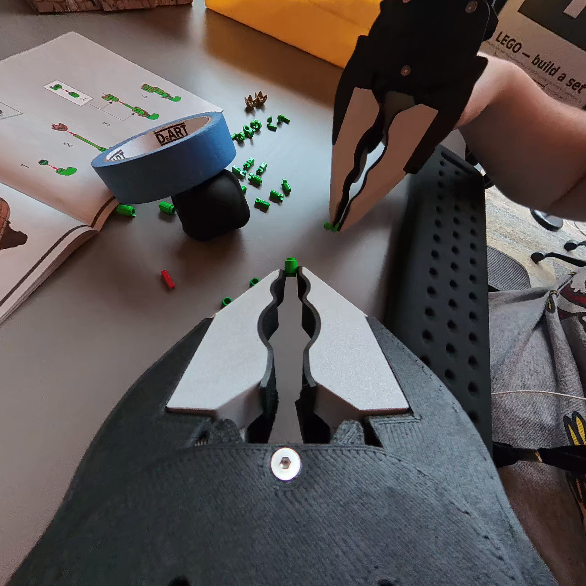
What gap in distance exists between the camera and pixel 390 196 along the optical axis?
290 mm

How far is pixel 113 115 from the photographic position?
0.233 meters

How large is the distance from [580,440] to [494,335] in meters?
0.098

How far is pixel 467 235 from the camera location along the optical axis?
262 millimetres

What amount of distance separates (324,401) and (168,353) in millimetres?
53

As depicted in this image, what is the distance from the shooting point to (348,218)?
0.207 metres

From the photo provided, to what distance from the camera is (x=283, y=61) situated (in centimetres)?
34.9

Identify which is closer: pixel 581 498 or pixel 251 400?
pixel 251 400

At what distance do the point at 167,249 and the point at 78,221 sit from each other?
6.4 cm

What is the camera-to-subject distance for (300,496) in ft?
0.150

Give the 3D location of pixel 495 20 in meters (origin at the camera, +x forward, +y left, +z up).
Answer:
(0.150, -0.123, 0.166)

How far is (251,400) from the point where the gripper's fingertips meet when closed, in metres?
0.095

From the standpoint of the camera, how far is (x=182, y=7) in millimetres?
337

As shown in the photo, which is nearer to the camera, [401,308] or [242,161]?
[401,308]

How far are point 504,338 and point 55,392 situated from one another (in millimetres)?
364

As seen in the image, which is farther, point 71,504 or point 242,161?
point 242,161

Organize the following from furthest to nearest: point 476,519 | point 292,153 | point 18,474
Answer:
point 292,153 > point 18,474 > point 476,519

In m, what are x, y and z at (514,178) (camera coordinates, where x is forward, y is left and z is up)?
(0.296, -0.266, 0.138)

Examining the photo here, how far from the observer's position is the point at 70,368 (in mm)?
148

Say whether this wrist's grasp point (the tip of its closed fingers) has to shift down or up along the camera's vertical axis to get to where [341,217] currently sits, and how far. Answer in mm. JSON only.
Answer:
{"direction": "up", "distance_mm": 52}

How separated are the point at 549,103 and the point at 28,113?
1.560 feet

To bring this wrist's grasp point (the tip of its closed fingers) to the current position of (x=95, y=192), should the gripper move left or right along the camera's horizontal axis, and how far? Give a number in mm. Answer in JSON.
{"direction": "left", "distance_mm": 152}

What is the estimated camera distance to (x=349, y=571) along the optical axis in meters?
0.038

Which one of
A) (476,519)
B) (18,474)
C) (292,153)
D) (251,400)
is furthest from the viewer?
(292,153)

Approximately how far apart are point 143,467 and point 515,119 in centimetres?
38.1

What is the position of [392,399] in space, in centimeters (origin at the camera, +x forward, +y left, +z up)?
(6.6, -2.7, -2.9)

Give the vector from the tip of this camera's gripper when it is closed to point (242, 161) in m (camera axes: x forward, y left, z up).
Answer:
(0.099, 0.051, 0.121)
